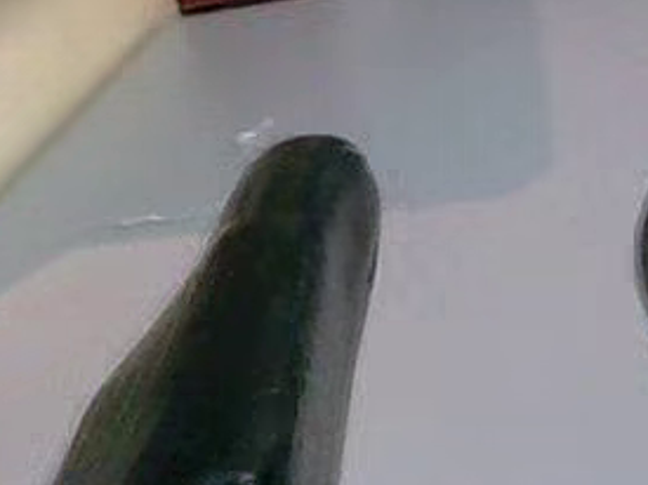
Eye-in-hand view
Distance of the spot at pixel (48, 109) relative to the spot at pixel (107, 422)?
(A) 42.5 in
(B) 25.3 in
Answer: B
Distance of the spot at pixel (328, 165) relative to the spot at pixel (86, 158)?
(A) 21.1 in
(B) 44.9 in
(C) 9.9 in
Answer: A
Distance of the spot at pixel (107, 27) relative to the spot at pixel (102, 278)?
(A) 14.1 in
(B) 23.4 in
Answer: A
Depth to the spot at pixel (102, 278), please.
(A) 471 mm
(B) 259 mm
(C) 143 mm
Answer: A
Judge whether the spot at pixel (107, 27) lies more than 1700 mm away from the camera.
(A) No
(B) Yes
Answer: A
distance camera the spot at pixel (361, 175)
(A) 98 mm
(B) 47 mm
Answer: A
